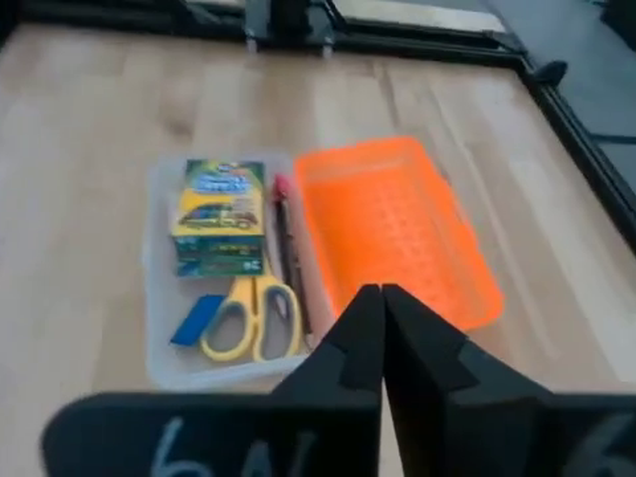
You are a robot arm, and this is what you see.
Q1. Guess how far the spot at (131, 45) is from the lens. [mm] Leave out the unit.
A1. 575

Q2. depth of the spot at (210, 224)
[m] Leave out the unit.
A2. 0.351

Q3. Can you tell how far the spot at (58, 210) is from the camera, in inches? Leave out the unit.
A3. 15.6

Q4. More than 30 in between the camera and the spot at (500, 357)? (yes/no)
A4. no

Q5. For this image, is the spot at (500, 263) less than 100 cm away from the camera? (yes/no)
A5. yes

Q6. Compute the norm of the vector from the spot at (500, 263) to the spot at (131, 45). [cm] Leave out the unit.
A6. 53.6

